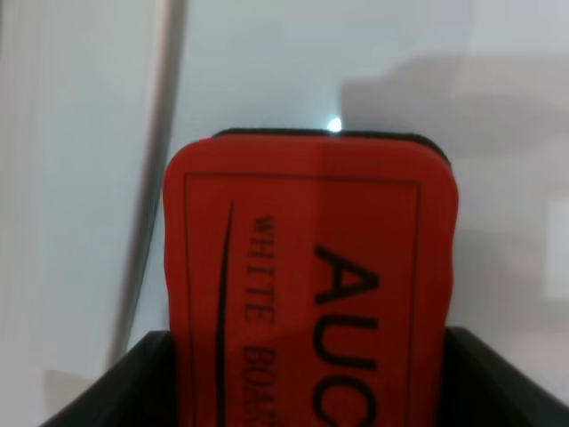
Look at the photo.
Question: How far is point 2,408 from where the picture was taken?
Answer: About 140mm

Question: For the log: distance between the eraser at 311,285 and point 407,194?
Answer: About 22mm

Question: Estimate the real-world distance between point 489,183 and point 368,119.
Answer: About 28mm

